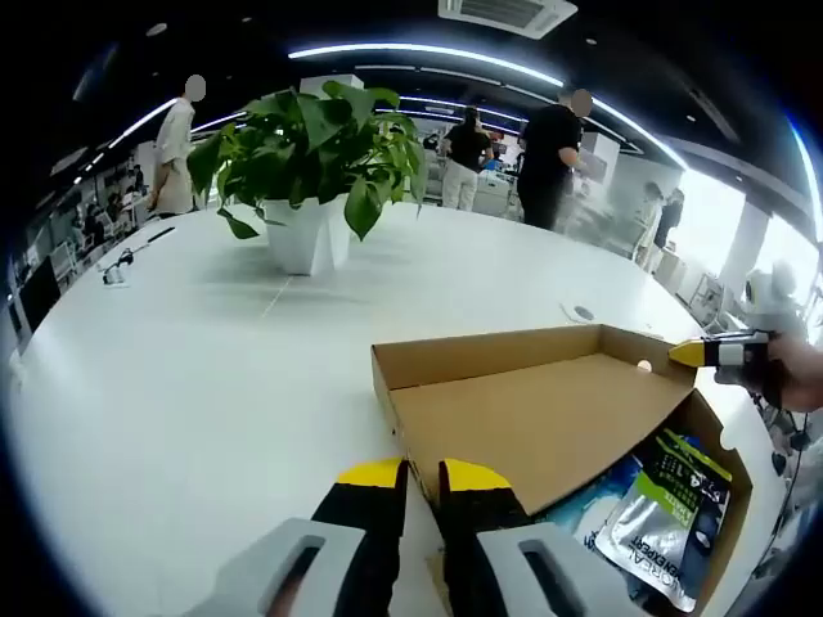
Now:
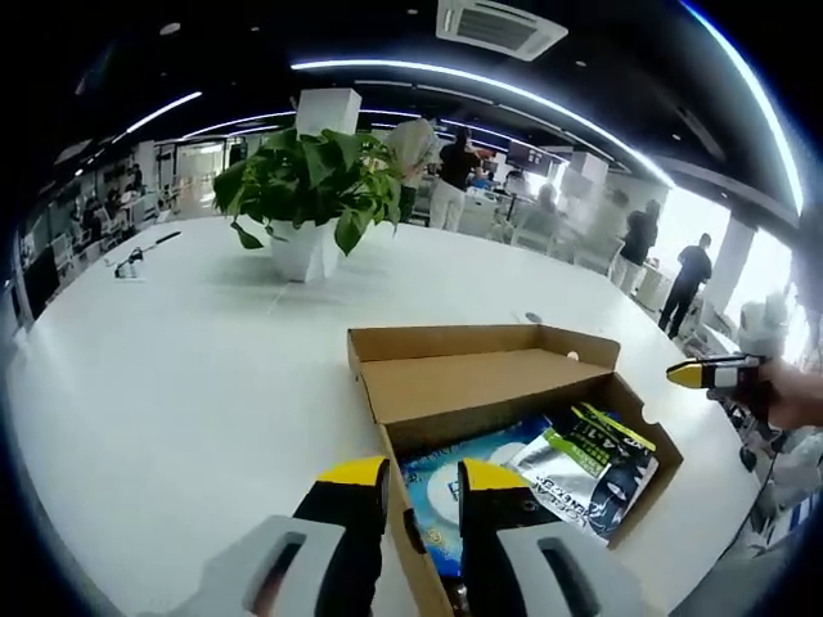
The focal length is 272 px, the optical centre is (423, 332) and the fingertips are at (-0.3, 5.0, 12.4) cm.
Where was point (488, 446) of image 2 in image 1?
[576, 511]
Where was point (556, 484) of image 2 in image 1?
[651, 547]
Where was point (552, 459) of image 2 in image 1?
[646, 514]
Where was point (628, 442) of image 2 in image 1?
[710, 476]
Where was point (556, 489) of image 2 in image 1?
[651, 552]
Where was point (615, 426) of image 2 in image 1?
[696, 455]
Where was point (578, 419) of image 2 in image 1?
[663, 453]
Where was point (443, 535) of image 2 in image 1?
out of view
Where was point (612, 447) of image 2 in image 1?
[698, 486]
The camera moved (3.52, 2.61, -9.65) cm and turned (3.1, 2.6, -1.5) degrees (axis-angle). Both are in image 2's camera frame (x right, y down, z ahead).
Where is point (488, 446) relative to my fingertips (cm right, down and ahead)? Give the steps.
Match in image 1: (576, 511)
Lens distortion: too large to triangulate
Estimated depth: about 22.4 cm
Right of the camera: about 5.8 cm
Down from the camera: about 10.2 cm
Offset = (right, down, depth) - fingertips = (5.8, 10.2, 22.4) - (-0.3, 5.0, 12.4) = (6.1, 5.2, 10.0) cm
Between the fingers? no
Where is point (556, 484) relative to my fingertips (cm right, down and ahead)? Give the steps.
Match in image 1: (651, 547)
Lens distortion: too large to triangulate
Estimated depth: about 18.1 cm
Right of the camera: about 11.1 cm
Down from the camera: about 12.7 cm
Offset = (right, down, depth) - fingertips = (11.1, 12.7, 18.1) - (-0.3, 5.0, 12.4) = (11.4, 7.7, 5.7) cm
Between the fingers? no
